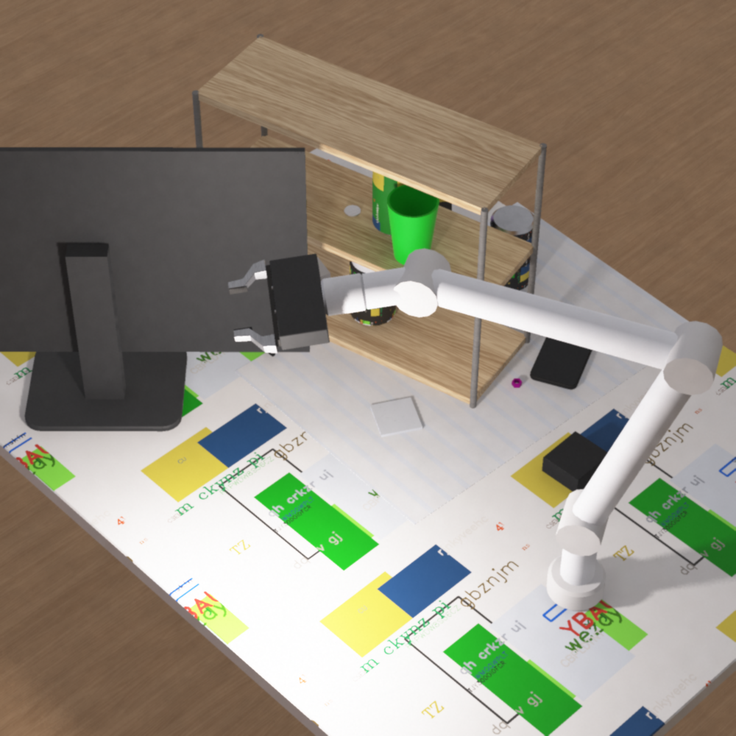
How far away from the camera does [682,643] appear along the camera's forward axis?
98.06 inches

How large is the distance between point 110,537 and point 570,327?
28.57 inches

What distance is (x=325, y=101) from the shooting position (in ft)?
8.800

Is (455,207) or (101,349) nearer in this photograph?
(101,349)

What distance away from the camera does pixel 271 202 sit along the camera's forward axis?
8.379 feet

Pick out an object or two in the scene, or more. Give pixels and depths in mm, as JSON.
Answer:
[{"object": "monitor", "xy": [137, 271], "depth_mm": 2639}, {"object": "box", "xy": [573, 461], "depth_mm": 2670}]

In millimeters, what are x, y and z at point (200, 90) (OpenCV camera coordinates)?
(-230, -382, 2700)

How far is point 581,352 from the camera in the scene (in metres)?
2.848

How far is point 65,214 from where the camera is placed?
2.568m

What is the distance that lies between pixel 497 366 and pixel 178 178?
1.885 feet

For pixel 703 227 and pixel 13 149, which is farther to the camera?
pixel 703 227

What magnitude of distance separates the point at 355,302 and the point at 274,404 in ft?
1.497

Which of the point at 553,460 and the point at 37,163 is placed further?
the point at 553,460

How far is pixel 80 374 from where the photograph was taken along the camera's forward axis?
281.0 centimetres

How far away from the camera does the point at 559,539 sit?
96.25 inches

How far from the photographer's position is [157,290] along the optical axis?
2664 mm

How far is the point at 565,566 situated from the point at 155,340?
0.661 metres

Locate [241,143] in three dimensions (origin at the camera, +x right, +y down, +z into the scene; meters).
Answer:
(-0.274, -0.485, 4.237)
